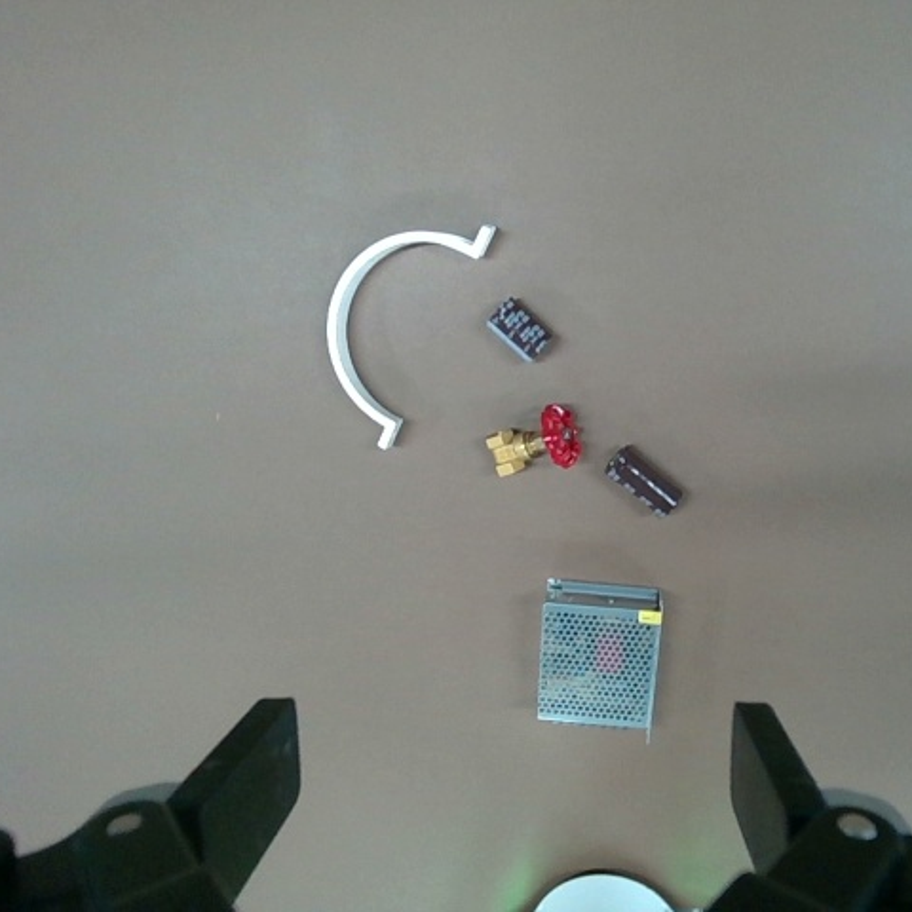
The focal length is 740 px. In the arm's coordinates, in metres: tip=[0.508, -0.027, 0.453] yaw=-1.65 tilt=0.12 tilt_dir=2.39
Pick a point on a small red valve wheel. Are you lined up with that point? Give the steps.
Small red valve wheel: pixel (561, 436)
Going straight down, the gripper lands at: (589, 438)
Offset right in the picture ≈ -0.020 m
Offset up in the picture ≈ 0.008 m
Picture right, in the arm's axes = (cos(yaw), sin(yaw)) = (cos(-1.65), sin(-1.65)) = (-0.079, -0.997)
Picture up, in the arm's axes = (-sin(yaw), cos(yaw)) = (0.997, -0.079)
Move = offset right × picture right + offset up × picture up = -0.020 × (-0.079, -0.997) + 0.008 × (0.997, -0.079) = (0.010, 0.019) m
Goal = tip + move = (0.508, -0.027) + (0.010, 0.019) = (0.518, -0.008) m
Distance to move = √(0.010² + 0.019²) = 0.021 m
Lined up (within 0.02 m)? 0.021 ≥ 0.02, so no
